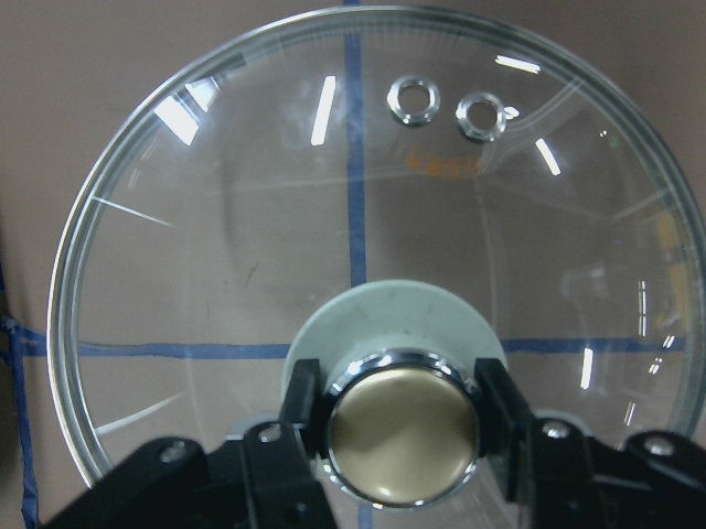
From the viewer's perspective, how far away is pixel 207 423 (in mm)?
317

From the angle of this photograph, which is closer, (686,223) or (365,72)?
(686,223)

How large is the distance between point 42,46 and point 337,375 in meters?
0.280

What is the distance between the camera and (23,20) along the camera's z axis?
0.293 metres

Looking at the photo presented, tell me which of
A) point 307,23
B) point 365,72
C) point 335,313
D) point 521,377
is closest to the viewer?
point 335,313

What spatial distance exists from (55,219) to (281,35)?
7.92 inches

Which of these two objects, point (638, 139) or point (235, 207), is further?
point (235, 207)

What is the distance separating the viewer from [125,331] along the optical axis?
0.313 meters

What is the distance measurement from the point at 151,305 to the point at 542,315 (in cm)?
23.6

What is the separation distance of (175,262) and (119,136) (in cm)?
14.0

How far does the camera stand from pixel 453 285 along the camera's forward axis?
0.989 feet

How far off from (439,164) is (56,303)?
203 mm

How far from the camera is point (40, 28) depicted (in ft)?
0.957

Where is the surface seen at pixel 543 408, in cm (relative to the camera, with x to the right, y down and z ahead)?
(11.3, 8.8, 31.0)

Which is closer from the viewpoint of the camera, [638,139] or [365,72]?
[638,139]

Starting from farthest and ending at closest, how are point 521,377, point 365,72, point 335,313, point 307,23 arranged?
point 521,377
point 365,72
point 307,23
point 335,313

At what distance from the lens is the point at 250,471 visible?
98 millimetres

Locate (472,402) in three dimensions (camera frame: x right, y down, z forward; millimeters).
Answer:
(29, 36, 131)

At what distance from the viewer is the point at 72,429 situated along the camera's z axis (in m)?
0.177

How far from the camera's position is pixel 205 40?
0.286 metres

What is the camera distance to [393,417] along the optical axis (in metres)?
0.131

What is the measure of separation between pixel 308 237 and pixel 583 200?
0.530 feet

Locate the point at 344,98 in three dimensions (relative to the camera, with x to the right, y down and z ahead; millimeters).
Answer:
(-7, -93, 287)
